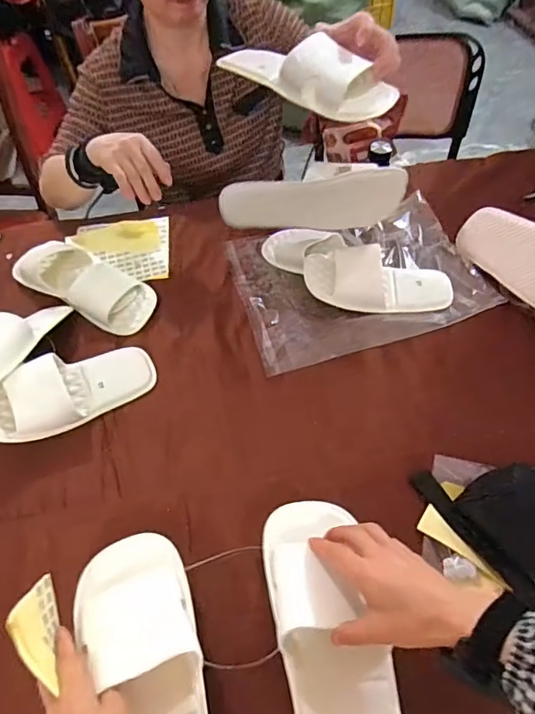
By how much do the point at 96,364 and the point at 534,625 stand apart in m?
0.604

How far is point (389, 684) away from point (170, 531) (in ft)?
0.919

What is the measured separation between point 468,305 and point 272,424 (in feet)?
1.167

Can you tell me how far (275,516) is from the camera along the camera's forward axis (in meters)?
0.569

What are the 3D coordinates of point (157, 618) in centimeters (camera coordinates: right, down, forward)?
(-10.5, 25.1, 48.1)

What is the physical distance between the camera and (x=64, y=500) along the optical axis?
24.59 inches

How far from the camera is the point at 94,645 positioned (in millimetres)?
462

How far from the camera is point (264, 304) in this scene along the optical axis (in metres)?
0.776

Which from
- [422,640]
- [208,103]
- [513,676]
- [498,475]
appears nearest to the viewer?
[513,676]

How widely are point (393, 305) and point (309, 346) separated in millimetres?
148

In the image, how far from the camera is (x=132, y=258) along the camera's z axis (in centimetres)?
87.3

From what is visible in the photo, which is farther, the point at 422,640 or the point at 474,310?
the point at 474,310

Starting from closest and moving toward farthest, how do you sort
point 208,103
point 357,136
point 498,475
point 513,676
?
point 513,676, point 498,475, point 208,103, point 357,136

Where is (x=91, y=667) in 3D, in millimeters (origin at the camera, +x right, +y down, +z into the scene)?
(-156, 275, 443)

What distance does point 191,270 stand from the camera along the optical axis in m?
0.846

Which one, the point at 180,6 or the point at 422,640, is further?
the point at 180,6

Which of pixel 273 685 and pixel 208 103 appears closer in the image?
pixel 273 685

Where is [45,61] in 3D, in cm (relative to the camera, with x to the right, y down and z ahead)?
(-96.1, -127.6, 216.4)

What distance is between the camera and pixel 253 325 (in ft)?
2.474

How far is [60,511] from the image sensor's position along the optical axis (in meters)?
0.616

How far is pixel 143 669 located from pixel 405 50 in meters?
1.465

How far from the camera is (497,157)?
3.068ft

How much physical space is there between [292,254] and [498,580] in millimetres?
545
